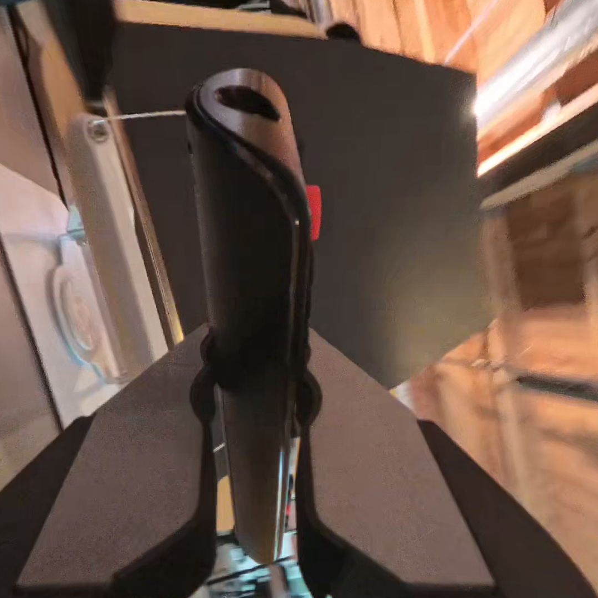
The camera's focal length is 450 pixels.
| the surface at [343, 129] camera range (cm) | 39 |
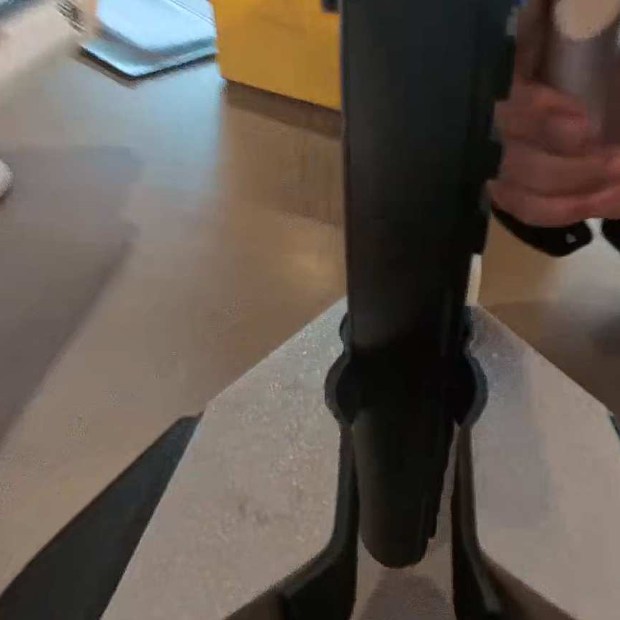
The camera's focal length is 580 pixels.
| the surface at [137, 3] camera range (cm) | 51 |
